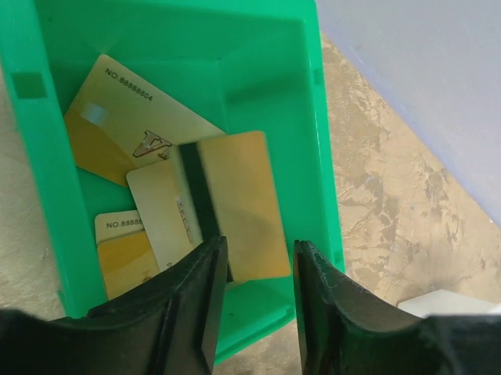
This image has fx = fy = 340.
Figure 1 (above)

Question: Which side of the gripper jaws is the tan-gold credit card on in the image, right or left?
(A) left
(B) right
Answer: (A)

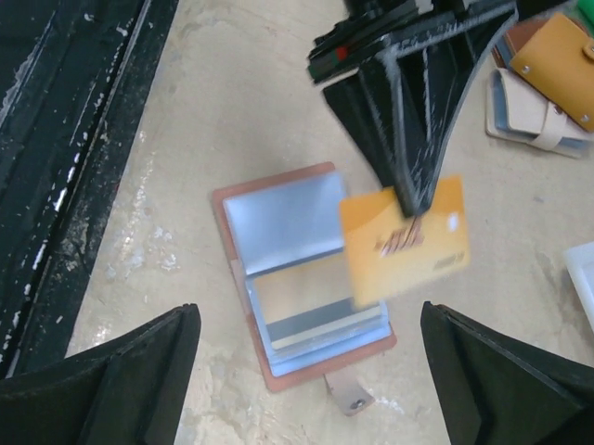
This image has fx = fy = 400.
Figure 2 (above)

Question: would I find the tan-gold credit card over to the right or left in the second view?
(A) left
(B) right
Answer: (B)

